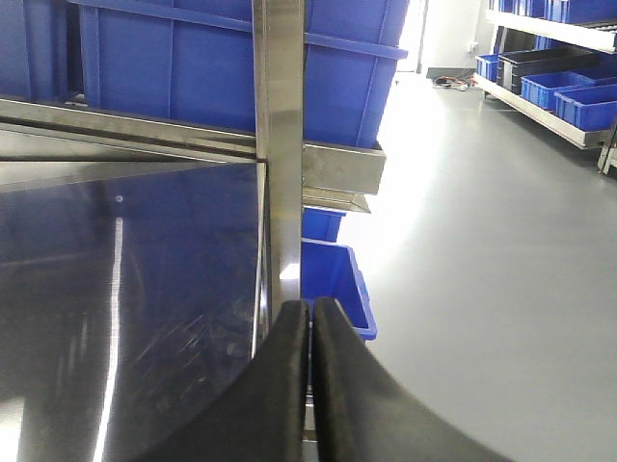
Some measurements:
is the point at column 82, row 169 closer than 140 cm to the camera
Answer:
Yes
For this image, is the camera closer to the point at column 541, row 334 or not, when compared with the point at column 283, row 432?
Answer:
No
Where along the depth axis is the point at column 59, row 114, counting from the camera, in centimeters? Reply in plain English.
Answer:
The point at column 59, row 114 lies at roughly 67.1 cm from the camera.
